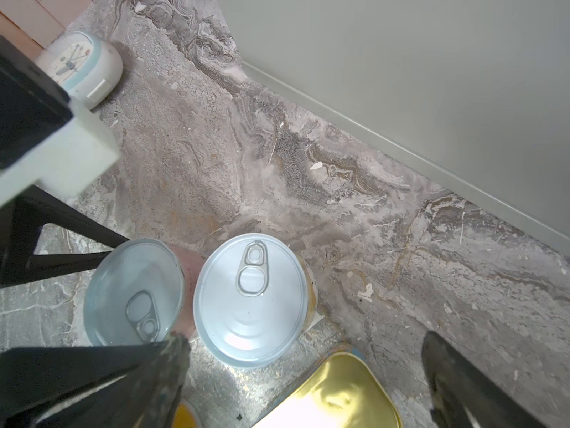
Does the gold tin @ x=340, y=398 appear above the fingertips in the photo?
No
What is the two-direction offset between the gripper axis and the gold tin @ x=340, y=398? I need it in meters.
Right 0.023 m, then down 0.065 m
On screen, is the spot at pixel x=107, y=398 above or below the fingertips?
Below
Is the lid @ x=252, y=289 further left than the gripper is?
Yes
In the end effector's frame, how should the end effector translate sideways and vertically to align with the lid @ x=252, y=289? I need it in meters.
Left 0.031 m, then down 0.024 m
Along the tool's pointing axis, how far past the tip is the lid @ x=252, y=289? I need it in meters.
0.054 m
